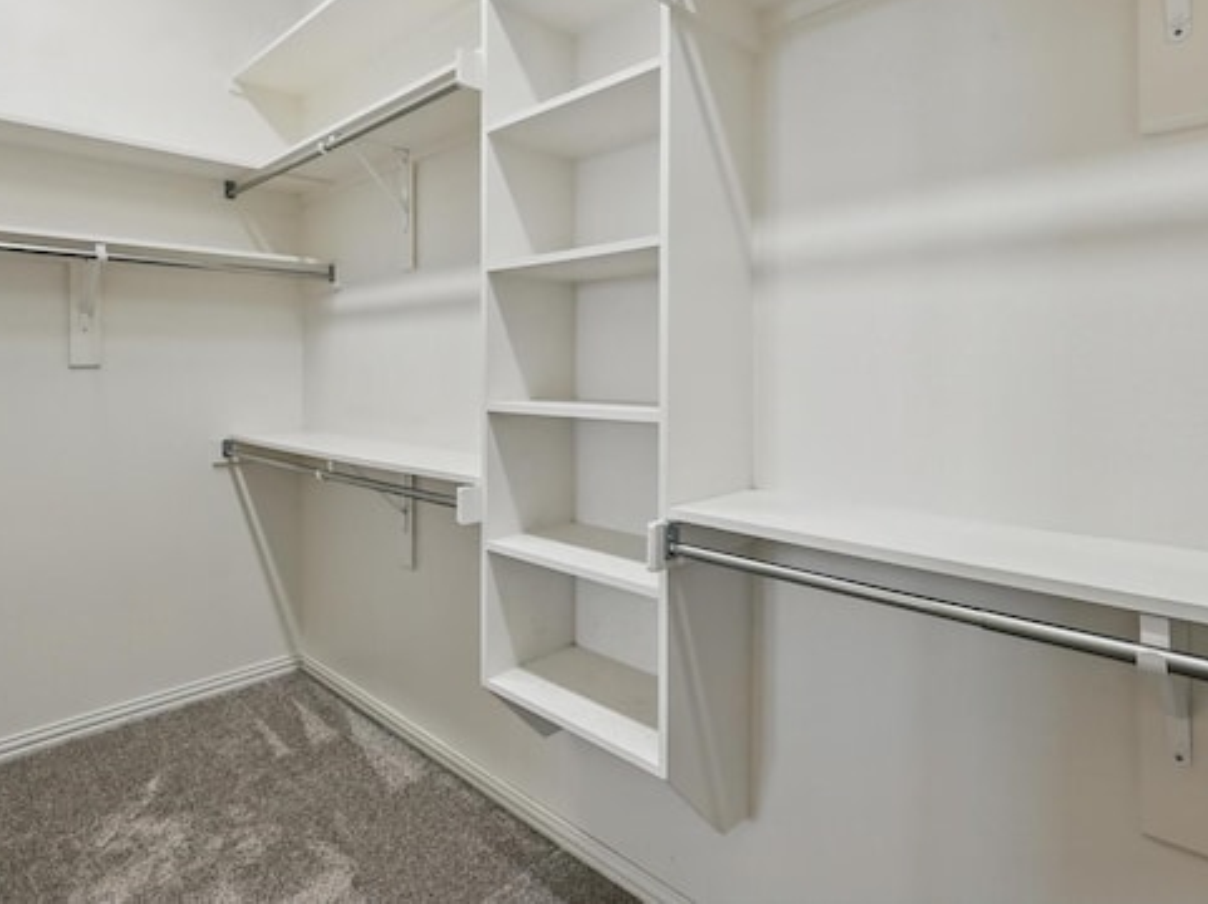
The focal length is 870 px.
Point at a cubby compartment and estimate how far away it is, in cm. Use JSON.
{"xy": [576, 656], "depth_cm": 154.1}
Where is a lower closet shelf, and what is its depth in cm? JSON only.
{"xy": [367, 453], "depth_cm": 186.0}
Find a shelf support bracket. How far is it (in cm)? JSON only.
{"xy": [1179, 742], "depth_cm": 101.0}
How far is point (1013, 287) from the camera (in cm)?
111.9
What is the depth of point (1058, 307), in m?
1.087
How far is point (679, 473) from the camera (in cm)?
121.6
